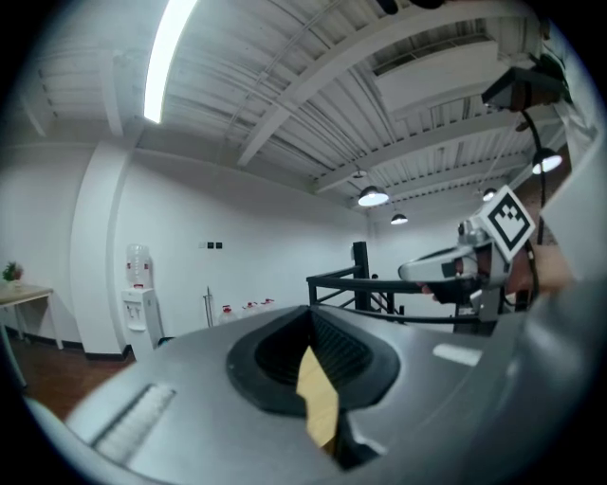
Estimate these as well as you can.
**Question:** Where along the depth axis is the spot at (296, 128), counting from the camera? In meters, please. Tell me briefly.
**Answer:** About 1.69 m.

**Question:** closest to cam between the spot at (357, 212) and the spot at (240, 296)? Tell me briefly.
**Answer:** Closer: the spot at (240, 296)

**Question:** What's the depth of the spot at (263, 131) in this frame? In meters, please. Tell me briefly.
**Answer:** 1.40 m or so.

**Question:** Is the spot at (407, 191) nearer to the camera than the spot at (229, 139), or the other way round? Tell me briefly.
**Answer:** Going with the spot at (229, 139).

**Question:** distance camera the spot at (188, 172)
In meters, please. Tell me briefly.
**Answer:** Roughly 1.50 m.

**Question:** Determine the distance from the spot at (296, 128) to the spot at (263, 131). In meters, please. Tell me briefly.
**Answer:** 0.55 m or so.

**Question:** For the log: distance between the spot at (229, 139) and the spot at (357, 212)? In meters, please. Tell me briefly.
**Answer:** ~4.27 m

